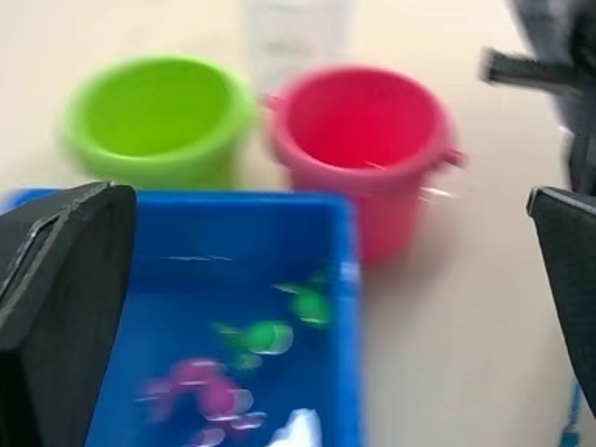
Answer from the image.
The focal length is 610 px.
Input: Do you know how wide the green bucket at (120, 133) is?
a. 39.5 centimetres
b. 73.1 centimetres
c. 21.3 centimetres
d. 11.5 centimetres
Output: d
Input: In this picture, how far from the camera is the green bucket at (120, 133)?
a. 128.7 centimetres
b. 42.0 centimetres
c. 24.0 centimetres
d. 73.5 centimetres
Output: b
